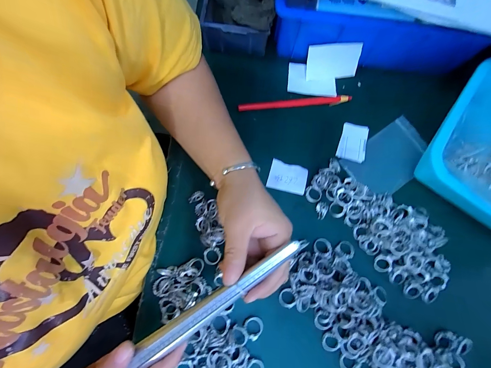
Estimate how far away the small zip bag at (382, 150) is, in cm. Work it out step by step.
Opposite edges: (356, 180), (418, 133)
Actual span across the line of sight ~ 11.2 cm
Span in the image = sqrt((418 - 356)**2 + (180 - 133)**2) = 78 px
Focal length ~ 240 px
Distance = focal length * actual span / span in the image = 240 * 11.2 / 78 = 34.5 cm
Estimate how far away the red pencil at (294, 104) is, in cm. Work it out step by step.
Opposite edges: (237, 107), (351, 99)
Actual span across the line of sight ~ 16.9 cm
Span in the image = sqrt((351 - 237)**2 + (107 - 99)**2) = 114 px
Distance = focal length * actual span / span in the image = 240 * 16.9 / 114 = 35.6 cm
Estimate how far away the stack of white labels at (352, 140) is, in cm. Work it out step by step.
Opposite edges: (358, 125), (349, 160)
Actual span across the line of sight ~ 5.2 cm
Span in the image = sqrt((358 - 349)**2 + (160 - 125)**2) = 36 px
Distance = focal length * actual span / span in the image = 240 * 5.2 / 36 = 34.7 cm
